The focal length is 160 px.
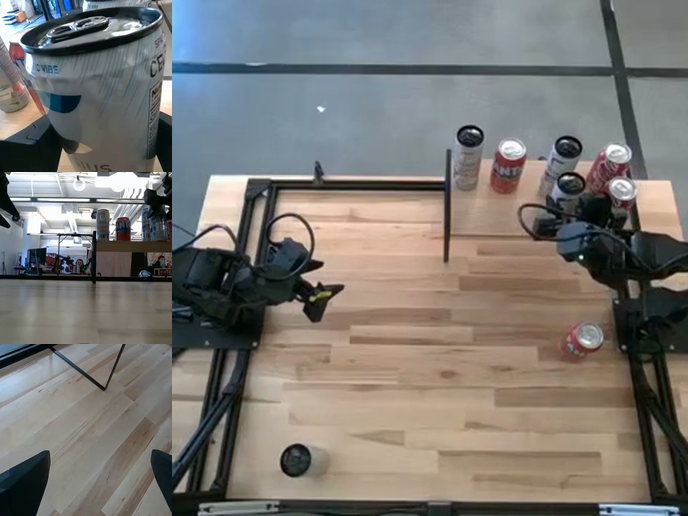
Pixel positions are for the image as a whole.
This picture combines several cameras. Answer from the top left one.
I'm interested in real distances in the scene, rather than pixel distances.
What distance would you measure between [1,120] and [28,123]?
5.1 cm

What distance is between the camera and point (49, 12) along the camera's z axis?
143.43 inches

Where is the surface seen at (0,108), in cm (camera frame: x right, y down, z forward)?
(-14.2, 3.8, 26.7)

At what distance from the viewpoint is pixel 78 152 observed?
7.4 centimetres

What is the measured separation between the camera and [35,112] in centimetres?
25.6

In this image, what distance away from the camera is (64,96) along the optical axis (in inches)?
2.29

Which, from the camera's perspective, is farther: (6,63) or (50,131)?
(6,63)

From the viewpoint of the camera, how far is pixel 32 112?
25.7 cm

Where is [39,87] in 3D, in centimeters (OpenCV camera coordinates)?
(-1.8, 0.0, 6.3)

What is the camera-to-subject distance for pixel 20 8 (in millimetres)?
4727

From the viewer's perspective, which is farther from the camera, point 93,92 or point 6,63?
point 6,63

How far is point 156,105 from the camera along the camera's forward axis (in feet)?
0.218

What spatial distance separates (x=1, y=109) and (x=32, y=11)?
18.251 feet

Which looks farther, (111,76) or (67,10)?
(67,10)

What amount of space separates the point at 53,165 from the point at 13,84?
194 mm

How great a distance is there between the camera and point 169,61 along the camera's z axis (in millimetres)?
2049

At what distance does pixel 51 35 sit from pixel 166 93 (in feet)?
0.714
